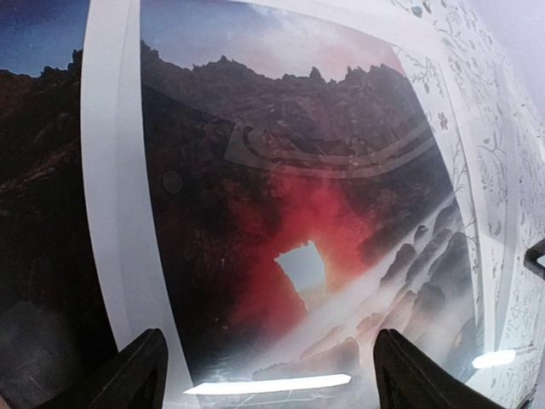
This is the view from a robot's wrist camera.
As far as I can tell, the spot at (233, 66) is 12.5 cm from the camera.
As the crow flies, the spot at (206, 228) to the spot at (153, 182) is 2.7 cm.
Of the pair the spot at (285, 192) and the spot at (153, 182), the one farther out is the spot at (285, 192).
The distance from the camera to the spot at (206, 228) is 11.2 cm.
